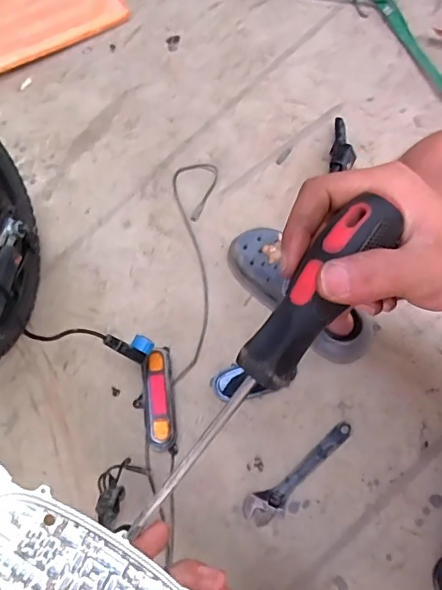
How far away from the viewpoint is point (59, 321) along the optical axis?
0.861 m

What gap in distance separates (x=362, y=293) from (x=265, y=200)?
27.69 inches

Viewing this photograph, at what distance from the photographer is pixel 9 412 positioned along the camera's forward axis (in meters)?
0.797

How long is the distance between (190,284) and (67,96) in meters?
0.530

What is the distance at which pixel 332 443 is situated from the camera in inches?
27.74

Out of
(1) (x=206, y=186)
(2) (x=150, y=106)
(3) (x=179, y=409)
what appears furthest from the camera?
(2) (x=150, y=106)

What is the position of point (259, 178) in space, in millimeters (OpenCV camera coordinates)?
(75, -220, 945)

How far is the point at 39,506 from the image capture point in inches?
9.02

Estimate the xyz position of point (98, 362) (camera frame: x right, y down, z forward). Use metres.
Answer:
(-0.193, 0.108, 0.796)

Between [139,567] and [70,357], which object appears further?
[70,357]

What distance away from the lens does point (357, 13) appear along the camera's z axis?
106.5cm

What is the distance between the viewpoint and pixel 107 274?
2.850 ft

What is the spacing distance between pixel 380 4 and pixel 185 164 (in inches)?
22.52

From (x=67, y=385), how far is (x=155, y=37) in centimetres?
79.7

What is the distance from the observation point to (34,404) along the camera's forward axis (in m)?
0.799

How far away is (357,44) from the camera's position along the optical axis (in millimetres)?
1018

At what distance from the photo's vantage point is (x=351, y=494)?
67.3 centimetres

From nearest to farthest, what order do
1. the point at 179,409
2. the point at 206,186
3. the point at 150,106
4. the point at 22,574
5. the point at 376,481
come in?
the point at 22,574
the point at 376,481
the point at 179,409
the point at 206,186
the point at 150,106

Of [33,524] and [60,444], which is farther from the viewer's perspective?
[60,444]

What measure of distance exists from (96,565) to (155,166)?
0.827 m

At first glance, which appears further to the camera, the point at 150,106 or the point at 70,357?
the point at 150,106

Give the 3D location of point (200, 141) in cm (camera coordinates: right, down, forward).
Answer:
(-3.9, -29.9, 98.5)

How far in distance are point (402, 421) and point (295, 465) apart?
17.2 cm
